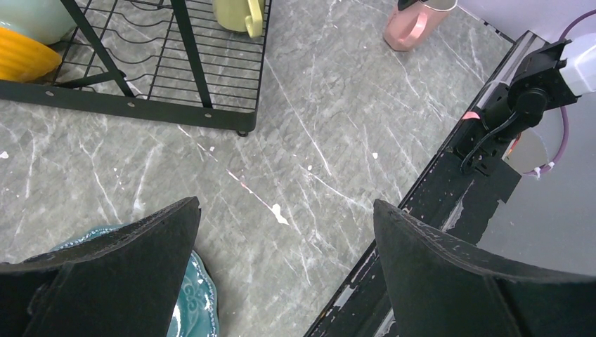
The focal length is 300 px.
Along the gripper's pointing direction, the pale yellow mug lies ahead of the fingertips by 38 centimetres.
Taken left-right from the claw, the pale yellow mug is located 8 centimetres to the left.
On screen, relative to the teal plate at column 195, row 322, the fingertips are higher.
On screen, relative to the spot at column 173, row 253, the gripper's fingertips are higher.
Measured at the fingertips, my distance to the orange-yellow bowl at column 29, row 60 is 41 centimetres.
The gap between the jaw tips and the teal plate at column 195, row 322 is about 24 centimetres.
